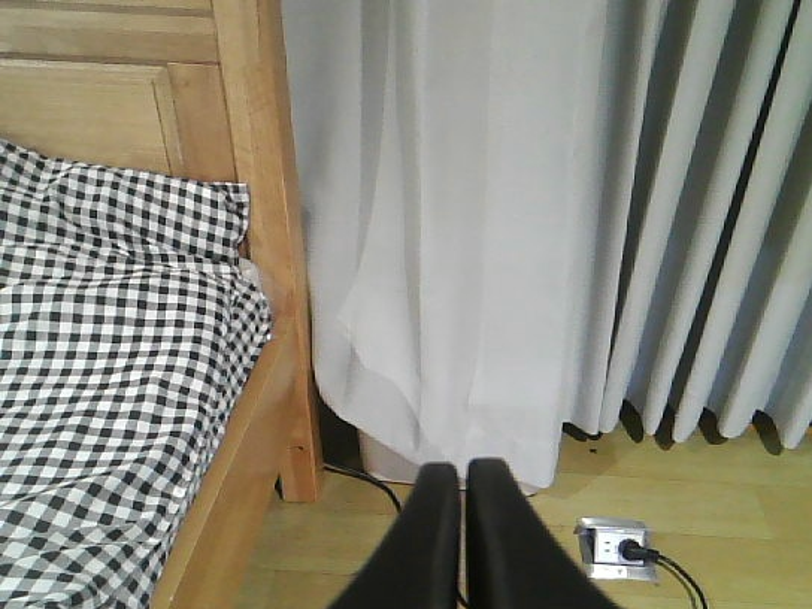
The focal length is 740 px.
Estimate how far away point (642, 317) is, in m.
1.294
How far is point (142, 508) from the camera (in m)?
0.652
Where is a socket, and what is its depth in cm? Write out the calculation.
Pixel: (602, 536)
Endpoints: (615, 578), (618, 518)
Size in the image = sqrt((618 - 615)**2 + (578 - 518)**2) = 60 px
Actual size ~ 10.1 cm
Distance = focal length * actual size / size in the image = 740 * 10.1 / 60 = 124.6 cm
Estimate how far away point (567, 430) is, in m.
1.517
